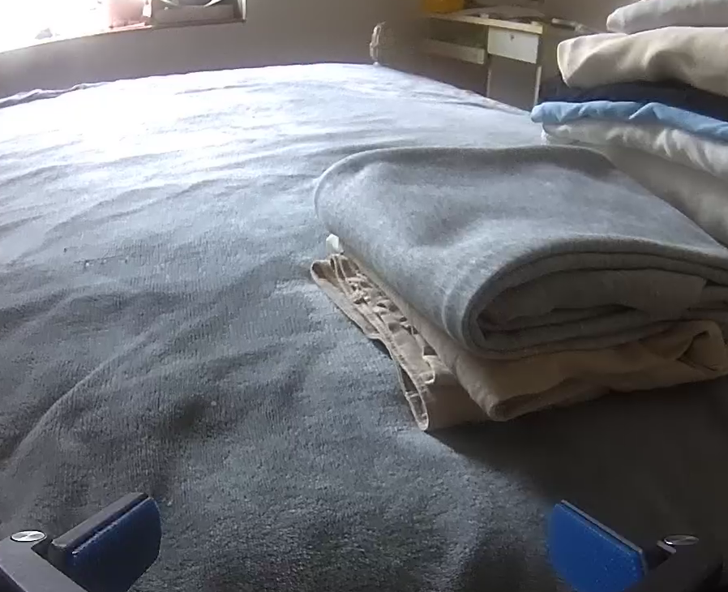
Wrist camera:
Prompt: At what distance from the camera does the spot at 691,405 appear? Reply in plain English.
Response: The camera is 31.9 centimeters from the spot at 691,405.

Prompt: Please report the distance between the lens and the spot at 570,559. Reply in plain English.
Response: That's 12.0 centimeters.

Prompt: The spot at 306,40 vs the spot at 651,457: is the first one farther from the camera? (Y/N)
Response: Y

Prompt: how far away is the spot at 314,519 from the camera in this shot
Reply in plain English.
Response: Roughly 24.3 centimeters.

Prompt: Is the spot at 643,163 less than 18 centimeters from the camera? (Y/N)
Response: N

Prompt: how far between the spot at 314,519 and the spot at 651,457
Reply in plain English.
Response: Estimated: 17.6 centimeters.

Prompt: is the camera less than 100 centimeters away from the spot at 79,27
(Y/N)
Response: N

